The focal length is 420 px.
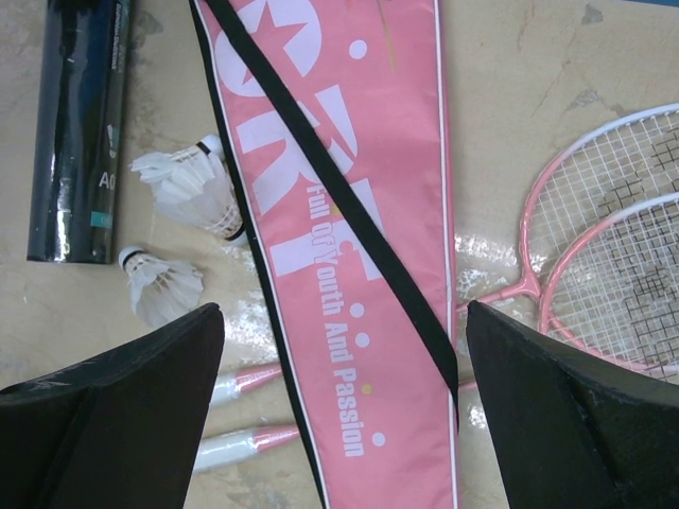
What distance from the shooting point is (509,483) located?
0.110 metres

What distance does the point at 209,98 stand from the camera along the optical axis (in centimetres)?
40.6

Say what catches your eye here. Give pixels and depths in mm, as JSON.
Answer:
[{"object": "bag", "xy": [340, 212], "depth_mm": 351}]

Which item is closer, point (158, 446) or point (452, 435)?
point (158, 446)

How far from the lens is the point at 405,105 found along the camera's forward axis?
0.344m

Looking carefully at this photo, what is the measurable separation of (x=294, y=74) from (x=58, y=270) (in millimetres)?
318

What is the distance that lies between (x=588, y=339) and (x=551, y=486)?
0.281 meters

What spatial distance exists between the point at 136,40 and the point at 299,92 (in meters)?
0.203

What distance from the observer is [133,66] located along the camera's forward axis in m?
0.426

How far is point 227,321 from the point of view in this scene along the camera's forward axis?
1.290 feet

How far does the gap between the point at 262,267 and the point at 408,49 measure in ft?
0.726

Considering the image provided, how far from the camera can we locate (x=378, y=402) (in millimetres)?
327

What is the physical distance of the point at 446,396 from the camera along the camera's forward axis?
0.318 metres

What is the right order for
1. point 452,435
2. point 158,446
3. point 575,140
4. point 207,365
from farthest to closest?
1. point 575,140
2. point 452,435
3. point 207,365
4. point 158,446

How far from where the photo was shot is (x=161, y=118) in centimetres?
41.6

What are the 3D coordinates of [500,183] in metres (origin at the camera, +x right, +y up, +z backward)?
(0.127, 0.065, -0.348)

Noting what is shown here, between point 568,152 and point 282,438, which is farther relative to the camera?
point 282,438

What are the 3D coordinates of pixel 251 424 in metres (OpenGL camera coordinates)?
(-0.089, -0.151, -0.384)
